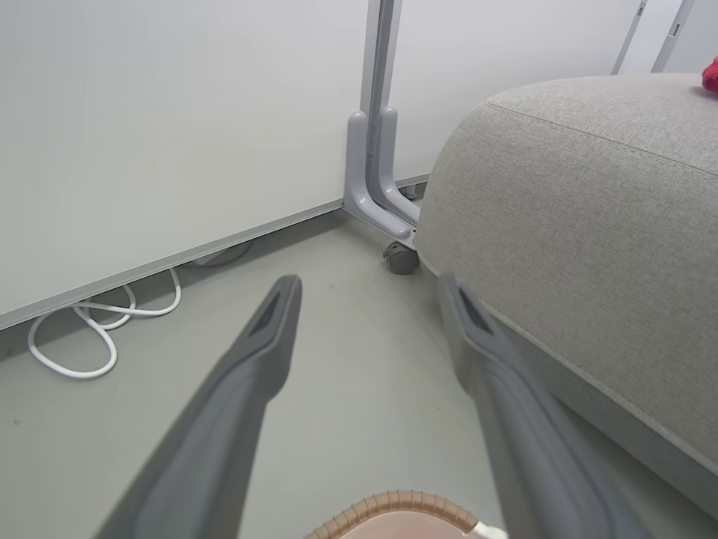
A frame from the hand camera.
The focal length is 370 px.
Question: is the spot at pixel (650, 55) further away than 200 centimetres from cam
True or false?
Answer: False.

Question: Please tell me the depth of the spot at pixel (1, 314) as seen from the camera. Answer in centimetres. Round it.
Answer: 43 centimetres.

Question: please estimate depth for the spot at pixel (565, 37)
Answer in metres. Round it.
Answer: 0.88 metres.

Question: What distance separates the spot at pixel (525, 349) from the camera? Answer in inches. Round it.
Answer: 16 inches.

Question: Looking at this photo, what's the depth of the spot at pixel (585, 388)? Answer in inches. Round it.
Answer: 15 inches.

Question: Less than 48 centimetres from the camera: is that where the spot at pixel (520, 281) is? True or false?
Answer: True.

